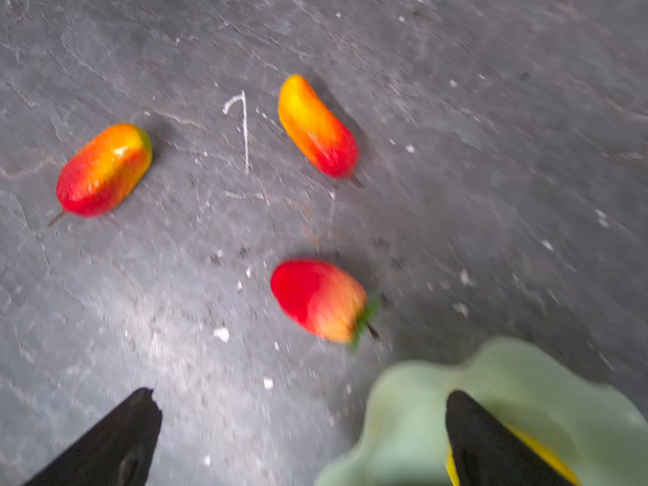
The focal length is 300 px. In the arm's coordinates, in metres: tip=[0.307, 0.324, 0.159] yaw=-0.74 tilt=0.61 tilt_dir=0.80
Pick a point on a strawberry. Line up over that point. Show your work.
Strawberry: pixel (318, 295)
Where the gripper would land: (309, 329)
Error right in the image ≈ 0.005 m
Error up in the image ≈ 0.027 m
Image right, in the arm's axes = (cos(yaw), sin(yaw)) = (cos(-0.74), sin(-0.74)) = (0.738, -0.674)
Image up, in the arm's axes = (-sin(yaw), cos(yaw)) = (0.674, 0.738)
Move = error right × image right + error up × image up = 0.005 × (0.738, -0.674) + 0.027 × (0.674, 0.738) = (0.022, 0.017) m
Target = tip + move = (0.307, 0.324) + (0.022, 0.017) = (0.329, 0.341) m
Length of the move = √(0.022² + 0.017²) = 0.028 m
Lined up already (within 0.02 m)? 0.028 ≥ 0.02, so no
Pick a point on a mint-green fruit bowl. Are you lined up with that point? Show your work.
Mint-green fruit bowl: pixel (578, 416)
Where the gripper would land: (309, 329)
Error right in the image ≈ 0.166 m
Error up in the image ≈ -0.041 m
Image right, in the arm's axes = (cos(yaw), sin(yaw)) = (cos(-0.74), sin(-0.74)) = (0.738, -0.674)
Image up, in the arm's axes = (-sin(yaw), cos(yaw)) = (0.674, 0.738)
Move = error right × image right + error up × image up = 0.166 × (0.738, -0.674) + (-0.041) × (0.674, 0.738) = (0.095, -0.142) m
Target = tip + move = (0.307, 0.324) + (0.095, -0.142) = (0.402, 0.182) m
Length of the move = √(0.095² + (-0.142)²) = 0.171 m
Lined up (within 0.02 m)? 0.171 ≥ 0.02, so no
